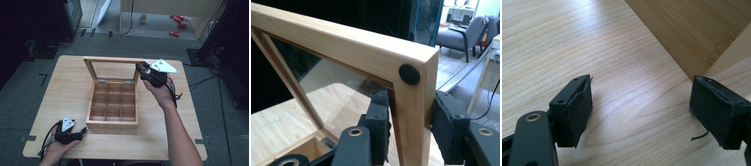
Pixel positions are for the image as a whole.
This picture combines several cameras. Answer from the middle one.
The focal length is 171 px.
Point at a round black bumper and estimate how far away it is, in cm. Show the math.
Pixel: (409, 74)
Endpoints: (401, 66), (418, 83)
Size in the image = sqrt((418 - 401)**2 + (83 - 66)**2) = 24 px
Physical size ~ 1.1 cm
Distance = focal length * physical size / size in the image = 171 * 1.1 / 24 = 7.8 cm
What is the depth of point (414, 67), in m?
0.07
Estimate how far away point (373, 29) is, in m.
1.40
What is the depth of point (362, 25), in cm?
136.9
